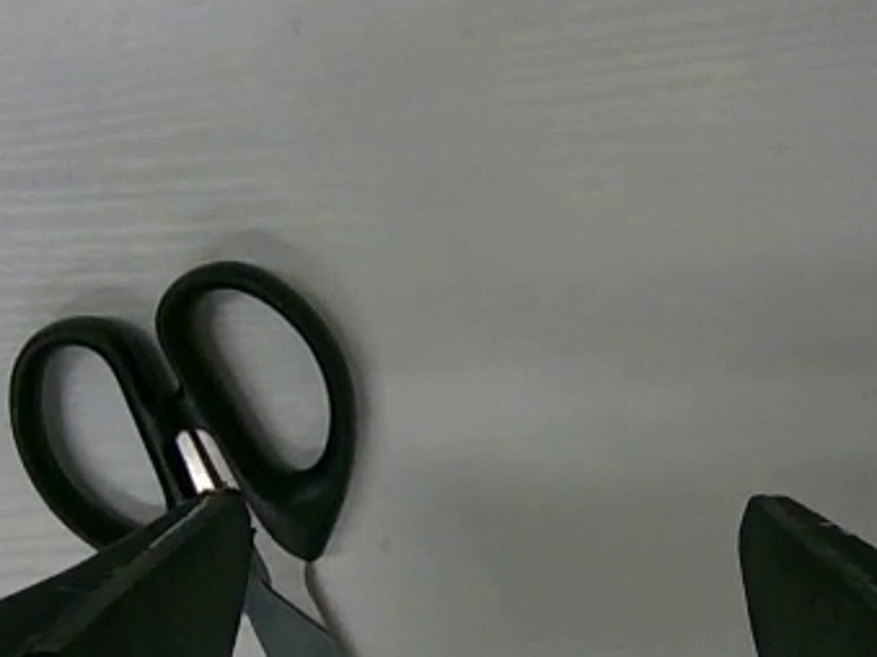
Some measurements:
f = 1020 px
Quick check: fingertips to the scissors, along the approach axis, how far?
Depth-wise, along the approach, the scissors lies in front of the fingers by 3.8 centimeters.
Quick check: fingertips to the black handle at (296, 505), along the approach axis, how far?
Depth-wise, along the approach, the black handle at (296, 505) lies in front of the fingers by 2.8 centimeters.
What's the lateral misalignment of the scissors relative to the jaws?
The horizontal offset in the image from the tool tip to the scissors is 5.6 centimeters to the left.
Does the black handle at (296, 505) sit on the left-hand side of the gripper in this picture?
yes
